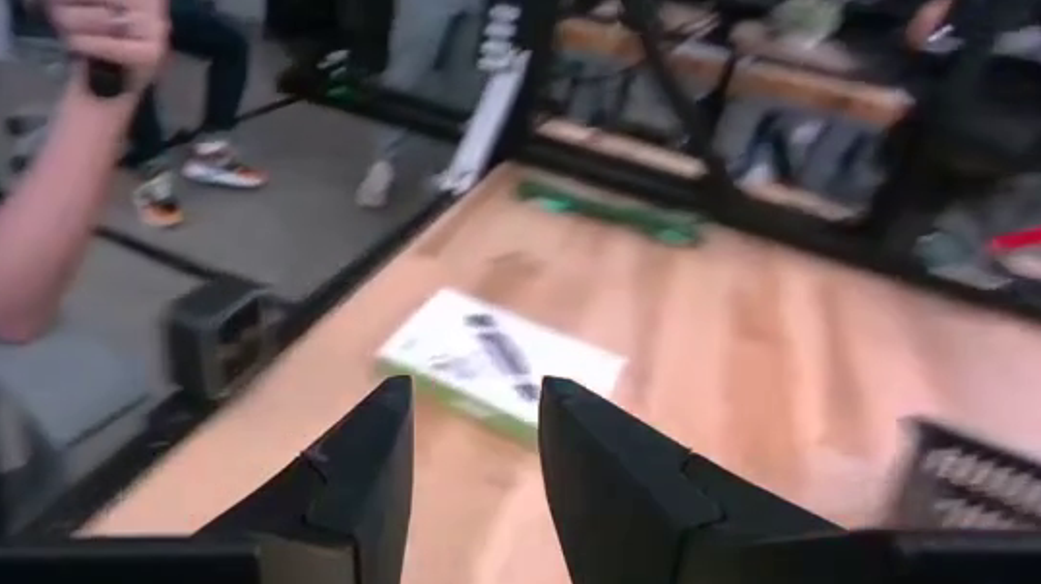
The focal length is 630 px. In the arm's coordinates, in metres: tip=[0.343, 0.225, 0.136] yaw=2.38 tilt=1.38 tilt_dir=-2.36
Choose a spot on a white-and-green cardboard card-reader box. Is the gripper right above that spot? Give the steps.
White-and-green cardboard card-reader box: at (480, 354)
Where the gripper would land: below the image
Error right in the image ~ 0.031 m
Error up in the image ~ 0.194 m
Image right, in the arm's axes = (cos(yaw), sin(yaw)) = (cos(2.38), sin(2.38)) = (-0.724, 0.690)
Image up, in the arm's axes = (-sin(yaw), cos(yaw)) = (-0.690, -0.724)
Move = error right * image right + error up * image up = 0.031 * (-0.724, 0.690) + 0.194 * (-0.690, -0.724) = (-0.156, -0.119) m
Goal = tip + move = (0.343, 0.225) + (-0.156, -0.119) = (0.187, 0.106) m
Distance to move = sqrt((-0.156)**2 + (-0.119)**2) = 0.196 m
Lined up (within 0.02 m)? 0.196 >= 0.02, so no
